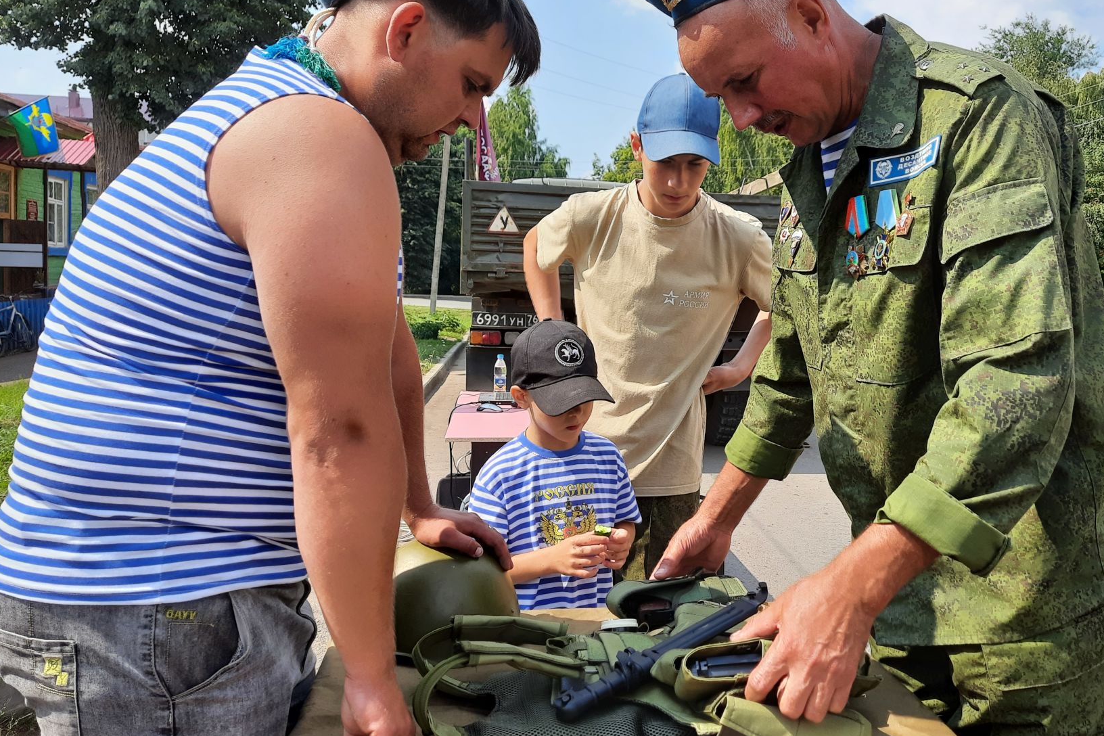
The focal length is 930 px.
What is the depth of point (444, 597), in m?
1.786
